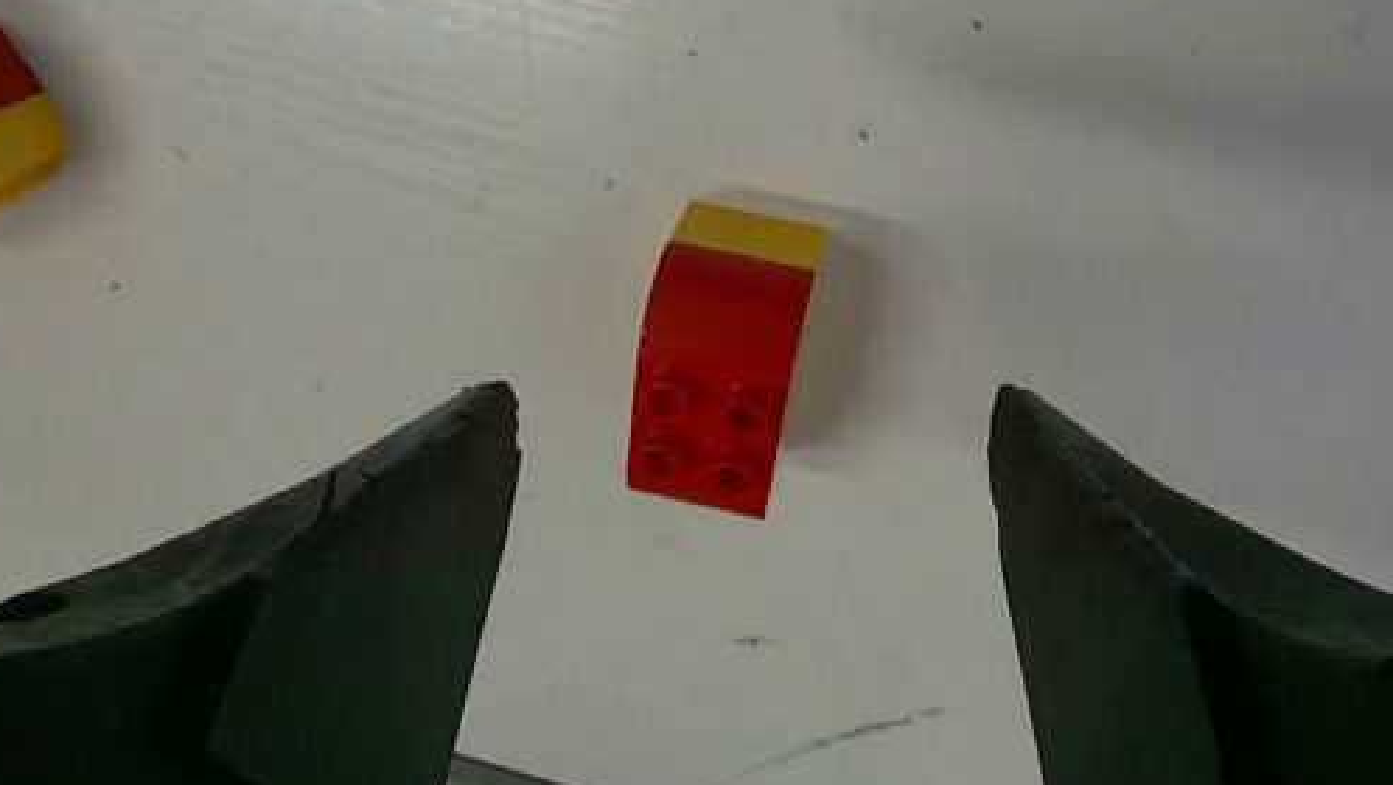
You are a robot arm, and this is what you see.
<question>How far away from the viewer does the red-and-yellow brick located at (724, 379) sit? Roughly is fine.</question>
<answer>Approximately 9 inches.</answer>
